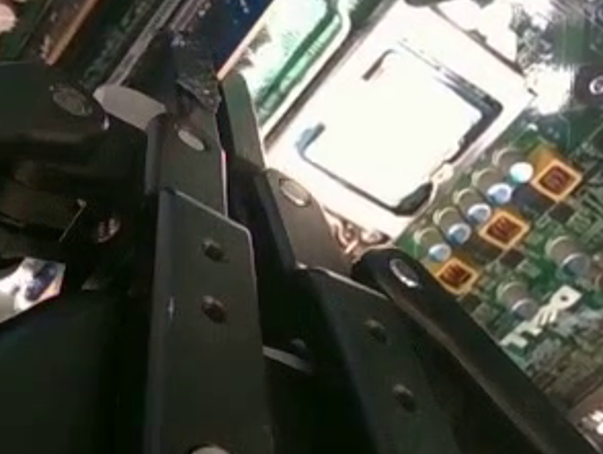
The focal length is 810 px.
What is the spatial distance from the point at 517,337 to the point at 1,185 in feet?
0.63

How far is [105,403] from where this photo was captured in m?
0.07

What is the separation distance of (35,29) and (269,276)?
0.09 m

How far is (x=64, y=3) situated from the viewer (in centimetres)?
15.1

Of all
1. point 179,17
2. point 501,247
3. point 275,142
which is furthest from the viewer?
point 501,247

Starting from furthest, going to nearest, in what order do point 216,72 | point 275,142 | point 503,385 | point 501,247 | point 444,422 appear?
1. point 501,247
2. point 275,142
3. point 216,72
4. point 503,385
5. point 444,422

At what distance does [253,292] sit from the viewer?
9.1cm

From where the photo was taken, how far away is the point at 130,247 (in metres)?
0.10

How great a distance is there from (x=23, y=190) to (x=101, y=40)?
7.7 cm

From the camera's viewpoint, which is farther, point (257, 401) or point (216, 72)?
point (216, 72)

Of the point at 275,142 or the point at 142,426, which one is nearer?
the point at 142,426

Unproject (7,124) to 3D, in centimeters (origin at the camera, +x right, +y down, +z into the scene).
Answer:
(-3.6, -1.2, 9.4)

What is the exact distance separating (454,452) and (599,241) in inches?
6.77

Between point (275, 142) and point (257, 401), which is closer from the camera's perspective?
point (257, 401)

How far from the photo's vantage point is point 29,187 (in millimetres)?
101

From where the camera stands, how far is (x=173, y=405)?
2.71 inches

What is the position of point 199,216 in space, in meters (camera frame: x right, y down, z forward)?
(-0.012, -0.001, 0.098)

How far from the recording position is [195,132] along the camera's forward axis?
0.403ft

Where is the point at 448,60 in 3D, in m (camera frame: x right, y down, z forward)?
(0.034, -0.039, 0.194)

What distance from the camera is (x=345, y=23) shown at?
18.4 cm

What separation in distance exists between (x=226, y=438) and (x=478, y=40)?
0.15 m

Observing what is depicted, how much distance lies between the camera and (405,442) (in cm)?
8.1
